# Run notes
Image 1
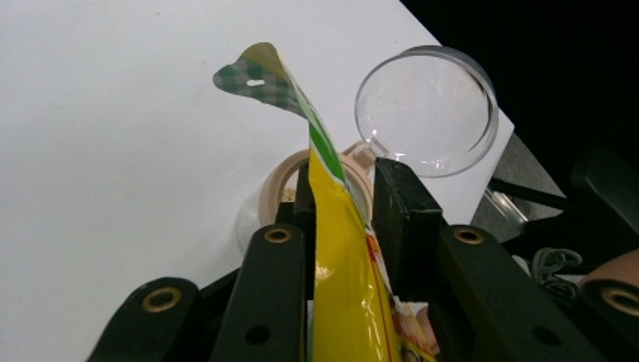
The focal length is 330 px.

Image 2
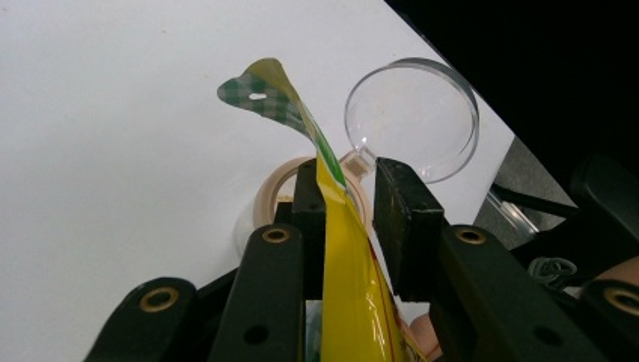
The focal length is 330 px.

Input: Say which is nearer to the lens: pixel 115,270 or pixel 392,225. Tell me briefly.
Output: Pixel 392,225, it seems.
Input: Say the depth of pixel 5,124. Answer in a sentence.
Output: It's about 23.8 cm away.
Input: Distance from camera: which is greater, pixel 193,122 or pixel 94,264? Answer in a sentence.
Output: That would be pixel 193,122.
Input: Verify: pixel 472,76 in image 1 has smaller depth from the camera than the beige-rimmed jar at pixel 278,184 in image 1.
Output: yes
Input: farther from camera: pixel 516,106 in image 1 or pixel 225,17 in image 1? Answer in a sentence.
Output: Pixel 516,106 in image 1 is the farther one.
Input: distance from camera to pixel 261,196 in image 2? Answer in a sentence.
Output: It's 20.3 cm away.
